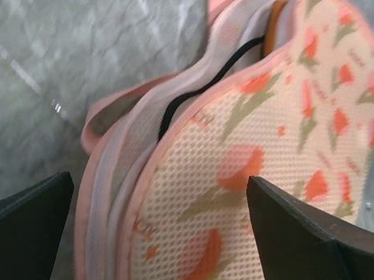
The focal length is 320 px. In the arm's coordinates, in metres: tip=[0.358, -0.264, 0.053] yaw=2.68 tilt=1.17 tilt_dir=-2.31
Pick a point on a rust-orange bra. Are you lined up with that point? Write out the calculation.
Rust-orange bra: pixel (276, 19)
Spot straight below the gripper: (158, 181)
Gap right in the image ≈ 0.077 m
Gap up in the image ≈ 0.108 m
Image right, in the arm's axes = (cos(yaw), sin(yaw)) = (cos(2.68), sin(2.68)) = (-0.895, 0.445)
Image up, in the arm's axes = (-sin(yaw), cos(yaw)) = (-0.445, -0.895)
Move = gap right * image right + gap up * image up = 0.077 * (-0.895, 0.445) + 0.108 * (-0.445, -0.895) = (-0.117, -0.062) m
New position = tip + move = (0.358, -0.264) + (-0.117, -0.062) = (0.241, -0.326) m
Distance to move = sqrt((-0.117)^2 + (-0.062)^2) = 0.132 m
Lined up (within 0.02 m)? 0.132 >= 0.02, so no
